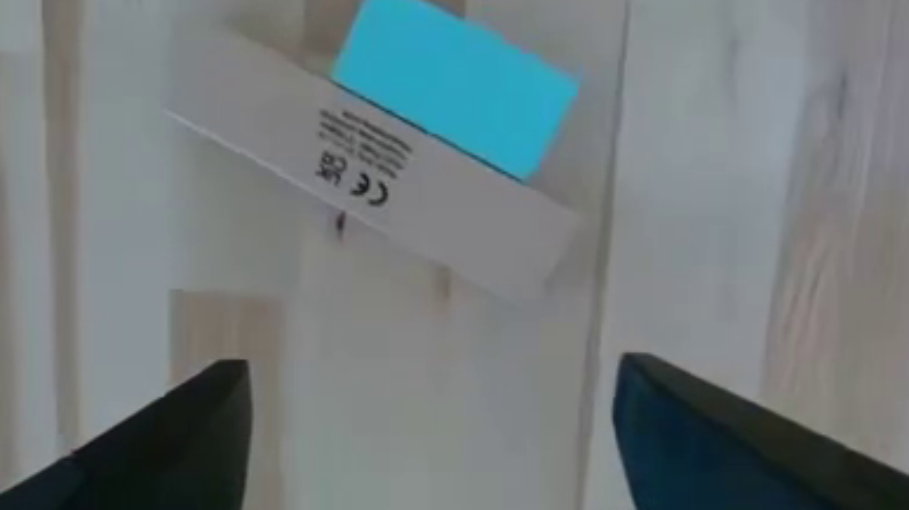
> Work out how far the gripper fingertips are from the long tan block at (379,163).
about 11.2 centimetres
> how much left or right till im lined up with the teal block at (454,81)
1.5 centimetres right
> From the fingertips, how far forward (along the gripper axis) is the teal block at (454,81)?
about 11.2 centimetres
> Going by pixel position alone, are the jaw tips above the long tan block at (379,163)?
no
